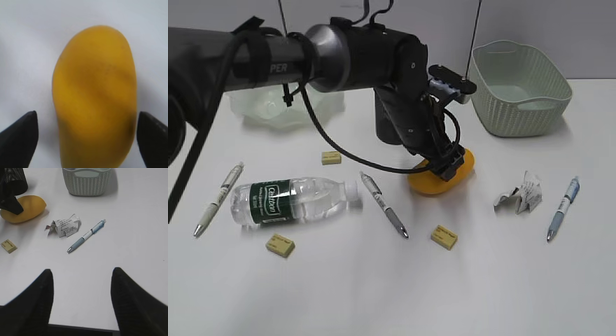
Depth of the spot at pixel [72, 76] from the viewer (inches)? About 4.6 inches.
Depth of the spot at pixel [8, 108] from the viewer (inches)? About 6.4 inches.
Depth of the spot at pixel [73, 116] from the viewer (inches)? About 4.5 inches.
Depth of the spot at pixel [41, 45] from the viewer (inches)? About 6.4 inches.
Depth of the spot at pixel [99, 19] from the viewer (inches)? About 6.4 inches.
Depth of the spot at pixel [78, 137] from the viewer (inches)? About 4.5 inches.
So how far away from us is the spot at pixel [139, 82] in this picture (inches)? About 6.4 inches.
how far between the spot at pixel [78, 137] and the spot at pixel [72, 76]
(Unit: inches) About 1.6 inches.
